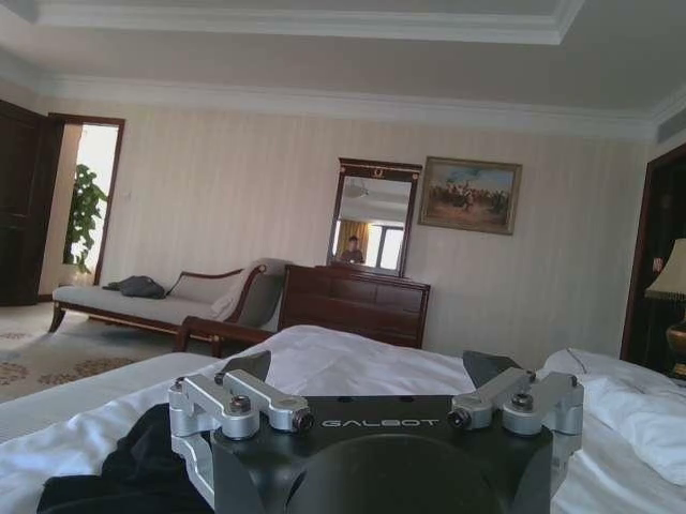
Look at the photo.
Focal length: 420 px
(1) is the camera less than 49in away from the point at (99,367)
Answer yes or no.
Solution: No.
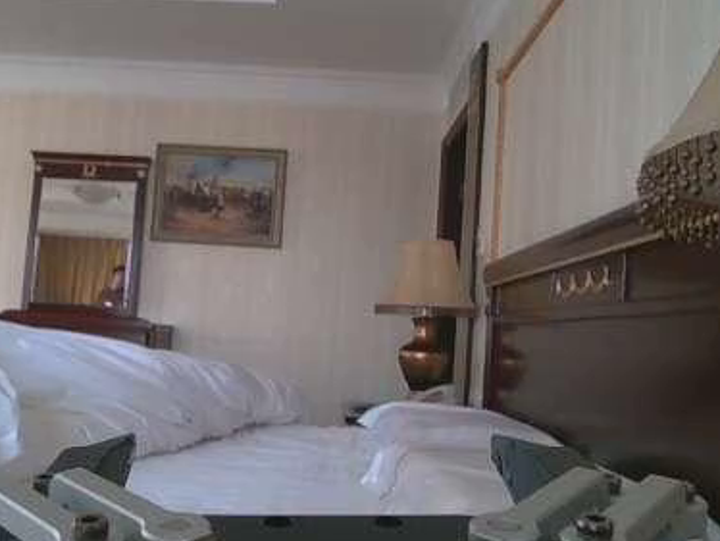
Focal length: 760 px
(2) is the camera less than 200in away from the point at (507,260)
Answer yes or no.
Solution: Yes.
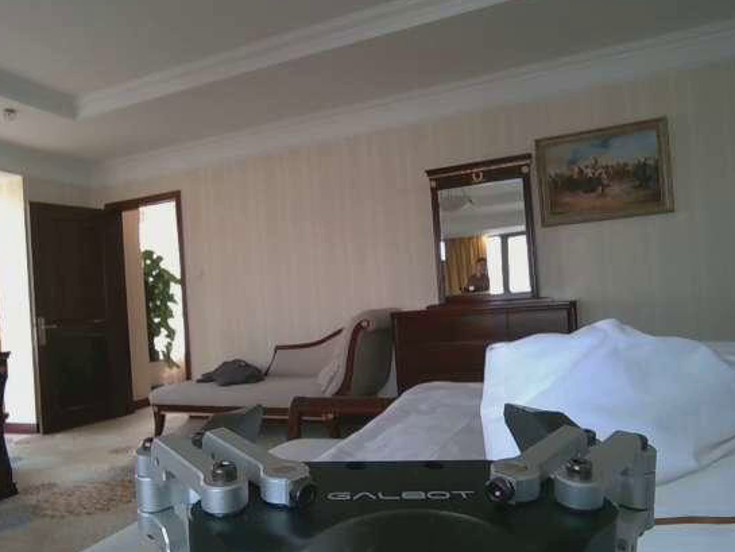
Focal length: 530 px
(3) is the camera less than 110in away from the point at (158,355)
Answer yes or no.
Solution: No.
